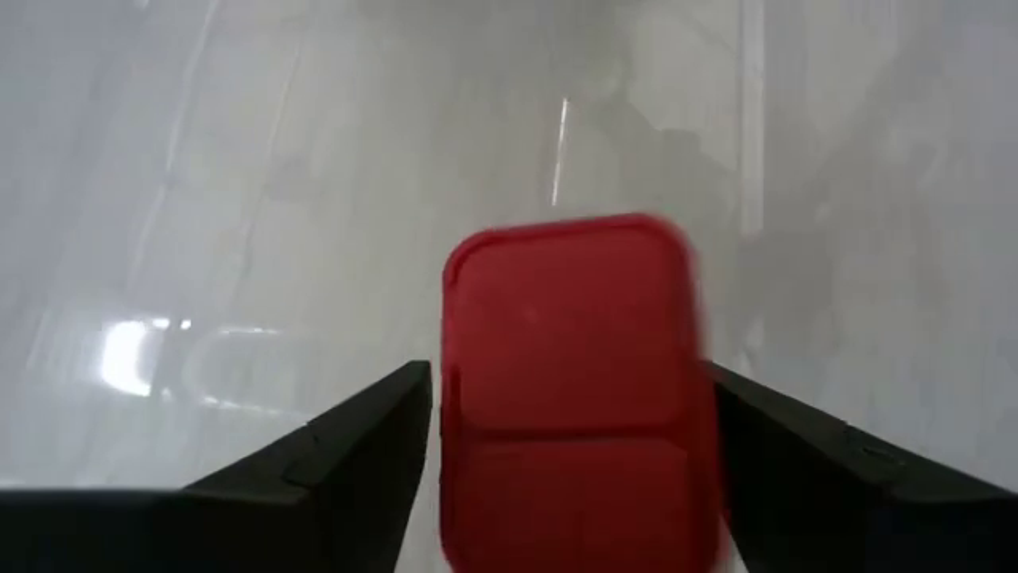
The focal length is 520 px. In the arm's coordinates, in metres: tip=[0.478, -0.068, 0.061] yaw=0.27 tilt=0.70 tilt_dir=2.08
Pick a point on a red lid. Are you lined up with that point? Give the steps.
Red lid: at (573, 366)
Where the gripper would land if it went straight down: (561, 381)
Offset right in the image ≈ 0.005 m
Offset up in the image ≈ -0.001 m
Image right, in the arm's axes = (cos(yaw), sin(yaw)) = (cos(0.27), sin(0.27)) = (0.964, 0.267)
Image up, in the arm's axes = (-sin(yaw), cos(yaw)) = (-0.267, 0.964)
Move = offset right * image right + offset up * image up = 0.005 * (0.964, 0.267) + (-0.001) * (-0.267, 0.964) = (0.005, 0.000) m
New position = tip + move = (0.478, -0.068) + (0.005, 0.000) = (0.483, -0.068) m
Length of the move = sqrt(0.005^2 + 0.000^2) = 0.005 m
Lined up (within 0.02 m)? 0.005 < 0.02, so yes
